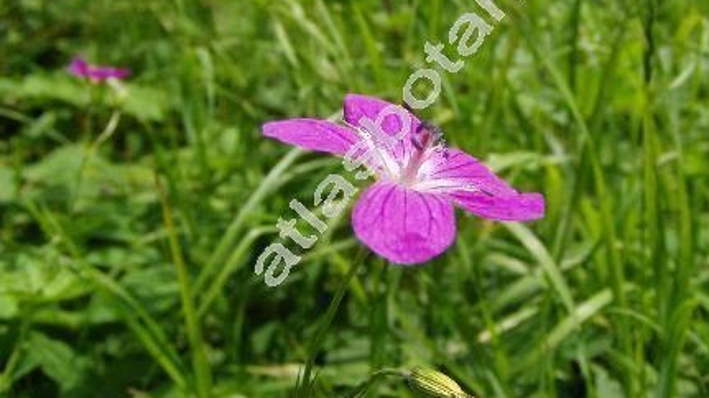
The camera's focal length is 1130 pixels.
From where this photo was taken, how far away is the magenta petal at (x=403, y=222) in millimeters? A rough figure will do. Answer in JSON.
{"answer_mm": 134}
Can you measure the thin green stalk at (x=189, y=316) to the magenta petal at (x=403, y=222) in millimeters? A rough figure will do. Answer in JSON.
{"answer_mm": 59}
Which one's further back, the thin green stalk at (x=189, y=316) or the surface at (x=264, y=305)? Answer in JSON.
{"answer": "surface at (x=264, y=305)"}
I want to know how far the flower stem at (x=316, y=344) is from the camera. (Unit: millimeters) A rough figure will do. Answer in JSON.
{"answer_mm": 134}
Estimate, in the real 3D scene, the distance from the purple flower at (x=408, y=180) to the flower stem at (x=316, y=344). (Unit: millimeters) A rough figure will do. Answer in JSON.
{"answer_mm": 27}
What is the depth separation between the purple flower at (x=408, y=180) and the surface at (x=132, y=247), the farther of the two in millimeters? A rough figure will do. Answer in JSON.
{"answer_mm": 78}
